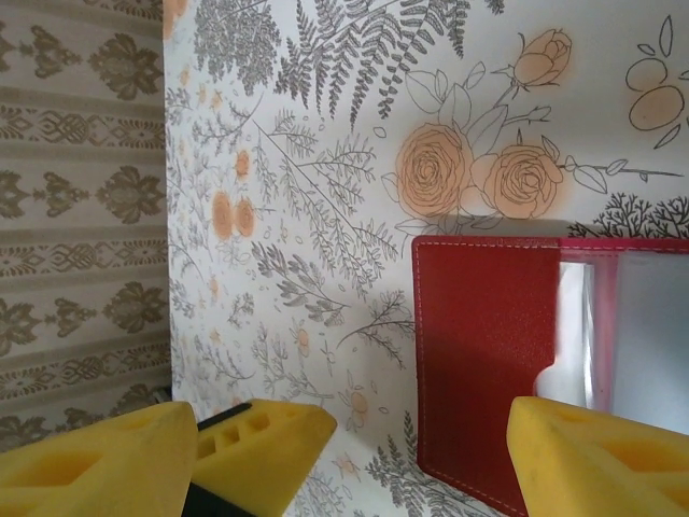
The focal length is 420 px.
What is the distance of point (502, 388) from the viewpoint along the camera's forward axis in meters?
0.151

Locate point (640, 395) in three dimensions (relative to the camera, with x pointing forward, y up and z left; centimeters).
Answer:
(12.4, -4.1, -8.7)

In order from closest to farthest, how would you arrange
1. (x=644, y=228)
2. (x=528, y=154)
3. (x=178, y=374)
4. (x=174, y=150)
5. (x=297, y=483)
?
1. (x=644, y=228)
2. (x=528, y=154)
3. (x=297, y=483)
4. (x=174, y=150)
5. (x=178, y=374)

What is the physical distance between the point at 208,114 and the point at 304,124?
0.144 metres

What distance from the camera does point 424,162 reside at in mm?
179

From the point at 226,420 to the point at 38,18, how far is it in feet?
1.493

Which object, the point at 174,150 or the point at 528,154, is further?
the point at 174,150

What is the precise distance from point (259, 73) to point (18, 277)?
1.208 ft

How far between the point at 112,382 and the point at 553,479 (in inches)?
22.89

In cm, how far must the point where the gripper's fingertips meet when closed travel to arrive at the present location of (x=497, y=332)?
7.8

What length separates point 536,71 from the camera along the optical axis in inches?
5.48

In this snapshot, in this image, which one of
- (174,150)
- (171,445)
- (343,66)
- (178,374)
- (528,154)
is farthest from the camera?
(178,374)

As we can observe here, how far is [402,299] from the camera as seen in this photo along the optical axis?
19.7 centimetres

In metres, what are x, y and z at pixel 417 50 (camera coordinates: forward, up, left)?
(0.176, 0.088, -0.029)

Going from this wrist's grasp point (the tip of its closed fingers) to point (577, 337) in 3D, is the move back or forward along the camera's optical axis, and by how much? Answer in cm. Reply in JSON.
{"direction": "forward", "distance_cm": 3.8}

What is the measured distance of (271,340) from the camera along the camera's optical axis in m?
0.299

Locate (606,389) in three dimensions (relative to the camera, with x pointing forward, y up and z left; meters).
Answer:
(0.130, -0.041, -0.081)

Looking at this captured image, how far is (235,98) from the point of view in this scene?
30.7cm

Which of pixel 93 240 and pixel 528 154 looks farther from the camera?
pixel 93 240

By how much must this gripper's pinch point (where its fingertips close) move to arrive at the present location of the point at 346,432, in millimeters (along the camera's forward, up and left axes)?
(148, -65, 2)

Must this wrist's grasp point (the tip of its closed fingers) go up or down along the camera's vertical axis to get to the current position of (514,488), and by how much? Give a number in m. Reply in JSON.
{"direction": "down", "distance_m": 0.048}

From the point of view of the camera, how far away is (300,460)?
18.1cm

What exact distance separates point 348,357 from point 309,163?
0.369 feet

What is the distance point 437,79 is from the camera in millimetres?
170

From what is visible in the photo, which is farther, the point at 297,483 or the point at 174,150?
the point at 174,150

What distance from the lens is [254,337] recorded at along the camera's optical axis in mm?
321

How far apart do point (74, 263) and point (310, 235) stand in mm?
370
